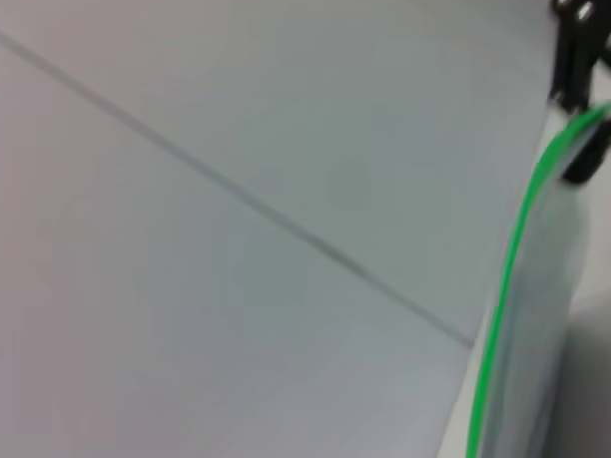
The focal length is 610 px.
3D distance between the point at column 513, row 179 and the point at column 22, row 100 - 45 cm
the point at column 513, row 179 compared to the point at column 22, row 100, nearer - The point at column 22, row 100
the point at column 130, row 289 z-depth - 42 cm
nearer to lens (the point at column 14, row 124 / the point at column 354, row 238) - The point at column 14, row 124
